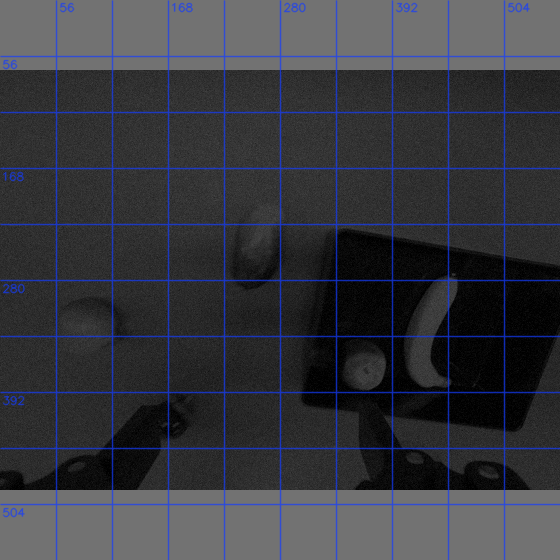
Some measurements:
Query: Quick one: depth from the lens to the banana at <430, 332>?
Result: Approx. 0.503m.
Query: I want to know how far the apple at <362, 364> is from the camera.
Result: Approx. 0.486m.
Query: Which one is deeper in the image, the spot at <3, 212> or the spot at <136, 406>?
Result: The spot at <136, 406>.
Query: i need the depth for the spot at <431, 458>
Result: Approx. 0.106m.
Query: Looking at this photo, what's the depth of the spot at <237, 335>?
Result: Approx. 0.530m.
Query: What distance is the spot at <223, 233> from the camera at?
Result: Approx. 0.489m.
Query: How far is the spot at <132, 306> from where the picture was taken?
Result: Approx. 0.513m.
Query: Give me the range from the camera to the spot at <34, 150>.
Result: Approx. 0.454m.
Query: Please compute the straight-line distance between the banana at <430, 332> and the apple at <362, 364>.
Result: Approx. 0.116m.
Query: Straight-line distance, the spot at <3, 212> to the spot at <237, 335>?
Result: Approx. 0.375m.
